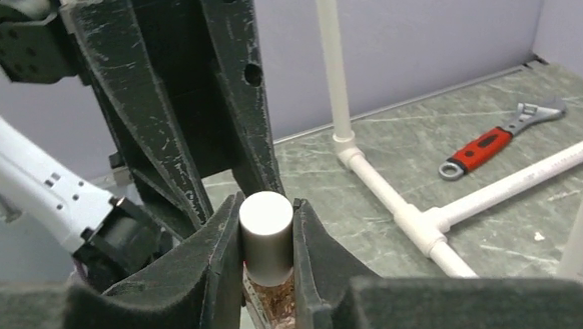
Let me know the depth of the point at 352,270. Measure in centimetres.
8.4
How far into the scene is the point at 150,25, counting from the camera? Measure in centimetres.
16.8
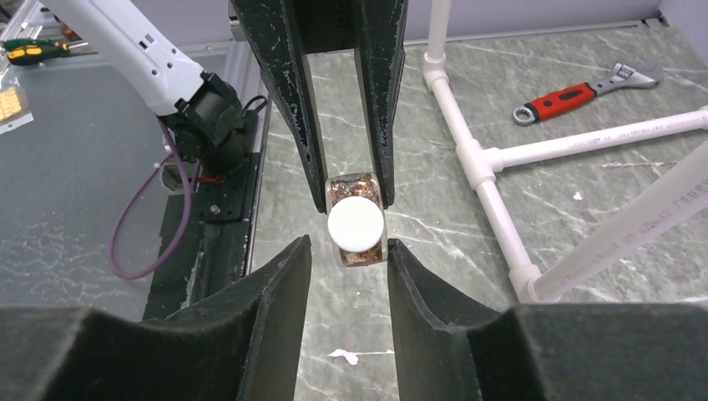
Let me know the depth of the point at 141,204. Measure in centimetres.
52.4
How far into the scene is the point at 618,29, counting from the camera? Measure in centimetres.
65.0
